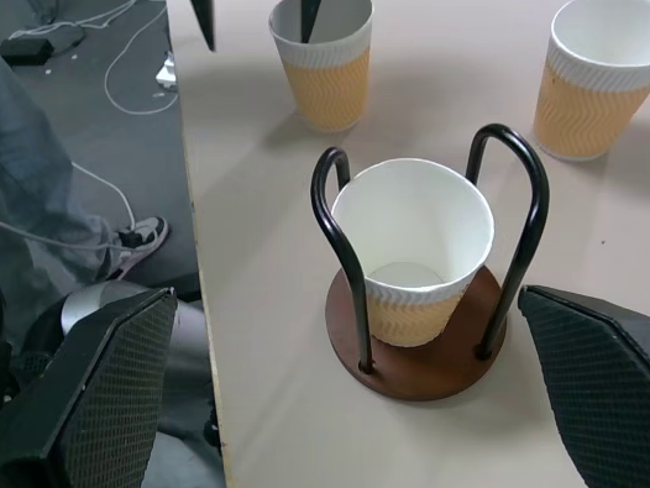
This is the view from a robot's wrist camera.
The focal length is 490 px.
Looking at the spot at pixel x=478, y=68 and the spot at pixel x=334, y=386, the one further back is the spot at pixel x=478, y=68.
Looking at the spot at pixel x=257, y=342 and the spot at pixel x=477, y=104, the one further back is the spot at pixel x=477, y=104.
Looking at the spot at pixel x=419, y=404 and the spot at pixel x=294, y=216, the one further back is the spot at pixel x=294, y=216.
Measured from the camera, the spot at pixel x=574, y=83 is 30.9 centimetres away.
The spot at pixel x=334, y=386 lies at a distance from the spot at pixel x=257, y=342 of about 5.4 centimetres.
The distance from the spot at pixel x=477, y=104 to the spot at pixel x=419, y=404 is 24.1 centimetres.
